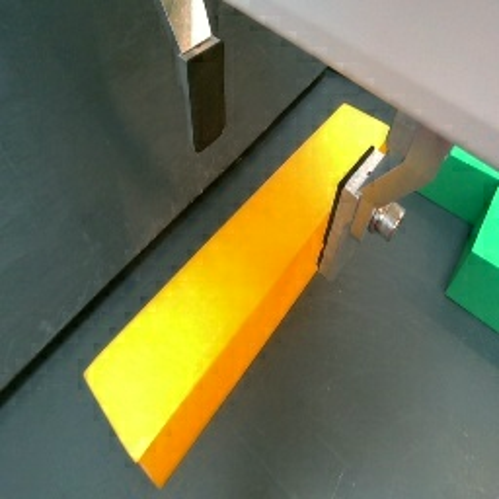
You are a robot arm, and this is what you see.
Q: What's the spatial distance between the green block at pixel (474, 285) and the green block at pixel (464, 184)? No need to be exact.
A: Looks like 2 inches.
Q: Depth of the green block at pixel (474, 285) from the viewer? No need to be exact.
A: Somewhere near 6 inches.
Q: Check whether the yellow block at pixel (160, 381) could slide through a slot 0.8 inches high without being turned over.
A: No
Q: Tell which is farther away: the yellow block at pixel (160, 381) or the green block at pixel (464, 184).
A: Looks like the green block.
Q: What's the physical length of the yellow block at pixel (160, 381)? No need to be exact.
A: I'd put the yellow block at pixel (160, 381) at 8 inches.
